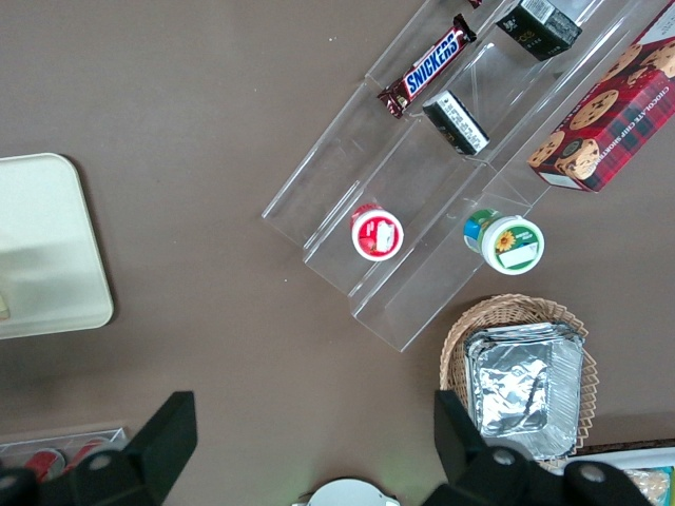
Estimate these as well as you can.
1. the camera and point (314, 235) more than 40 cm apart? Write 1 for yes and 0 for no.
1
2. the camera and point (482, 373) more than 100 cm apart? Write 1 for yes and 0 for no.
0
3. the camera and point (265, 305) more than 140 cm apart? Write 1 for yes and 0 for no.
0
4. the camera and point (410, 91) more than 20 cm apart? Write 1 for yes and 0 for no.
1
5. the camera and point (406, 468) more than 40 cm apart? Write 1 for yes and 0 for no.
1
